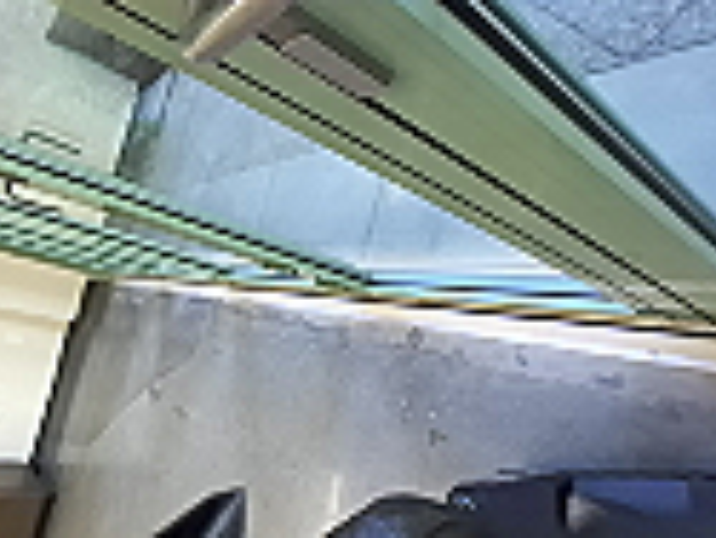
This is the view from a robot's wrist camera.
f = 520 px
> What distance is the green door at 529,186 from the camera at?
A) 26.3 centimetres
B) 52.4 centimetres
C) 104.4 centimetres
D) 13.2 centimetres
B) 52.4 centimetres
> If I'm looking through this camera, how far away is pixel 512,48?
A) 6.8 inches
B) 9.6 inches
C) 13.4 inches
C) 13.4 inches
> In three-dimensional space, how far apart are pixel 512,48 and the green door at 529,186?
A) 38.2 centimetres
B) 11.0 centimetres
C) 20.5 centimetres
C) 20.5 centimetres
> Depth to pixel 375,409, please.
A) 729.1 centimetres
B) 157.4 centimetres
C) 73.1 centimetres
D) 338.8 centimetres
B) 157.4 centimetres
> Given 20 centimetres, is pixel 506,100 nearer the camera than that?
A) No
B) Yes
A) No
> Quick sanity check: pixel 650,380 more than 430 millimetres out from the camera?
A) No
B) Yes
B) Yes
